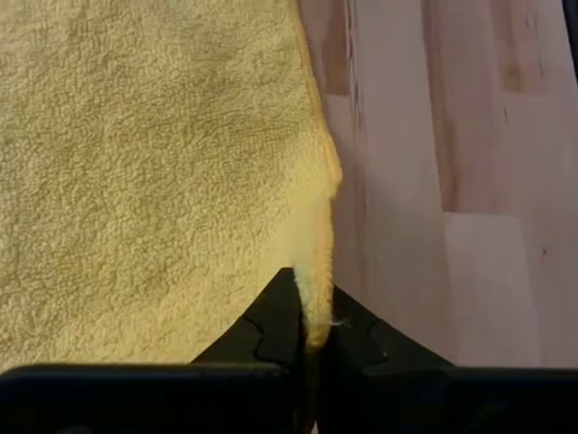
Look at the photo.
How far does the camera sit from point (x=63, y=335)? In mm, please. It's roughly 138 mm from the lens.
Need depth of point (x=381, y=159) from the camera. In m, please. Its depth is about 0.187 m.
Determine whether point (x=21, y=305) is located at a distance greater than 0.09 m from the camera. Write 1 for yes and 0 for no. 1
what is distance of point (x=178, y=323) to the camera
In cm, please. Around 14.5 cm.
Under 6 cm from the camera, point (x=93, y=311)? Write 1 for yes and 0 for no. 0
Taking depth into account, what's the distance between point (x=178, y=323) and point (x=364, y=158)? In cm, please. I'd say 11.0 cm.
